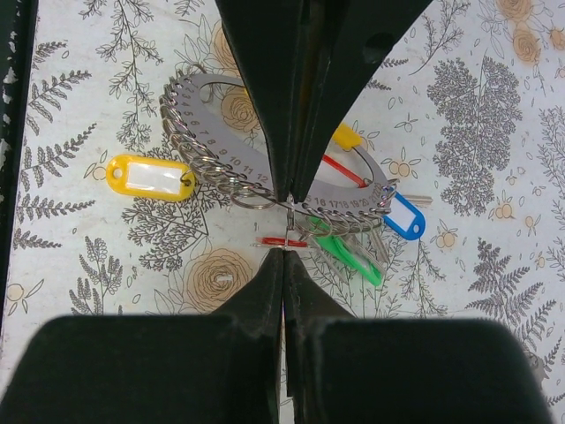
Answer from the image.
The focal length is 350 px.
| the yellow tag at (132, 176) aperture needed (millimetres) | 21 |
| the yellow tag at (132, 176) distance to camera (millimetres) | 186 |
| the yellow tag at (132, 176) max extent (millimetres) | 48 |
